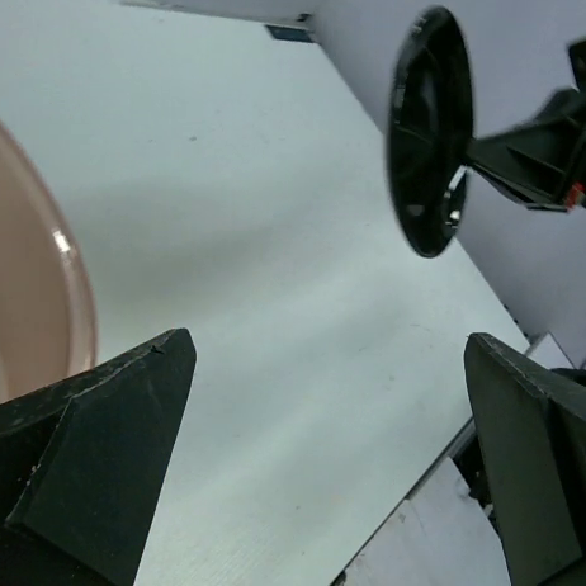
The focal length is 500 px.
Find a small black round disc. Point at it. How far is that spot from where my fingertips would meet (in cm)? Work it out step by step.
Where the fingertips would meet: at (326, 342), depth ≈ 14.9 cm
Small black round disc: at (431, 97), depth ≈ 32.1 cm
Ahead = object depth - fingertip depth = 32.1 - 14.9 = 17.2 cm
Right of the fingertips ≈ 6.2 cm
Down from the fingertips ≈ -13.9 cm
Total distance = sqrt(ahead^2 + right^2 + down^2) = sqrt(17.2^2 + 6.2^2 + (-13.9)^2) = 23.0 cm
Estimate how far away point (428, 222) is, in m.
0.326
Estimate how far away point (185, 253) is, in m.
0.517
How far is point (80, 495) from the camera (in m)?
0.089
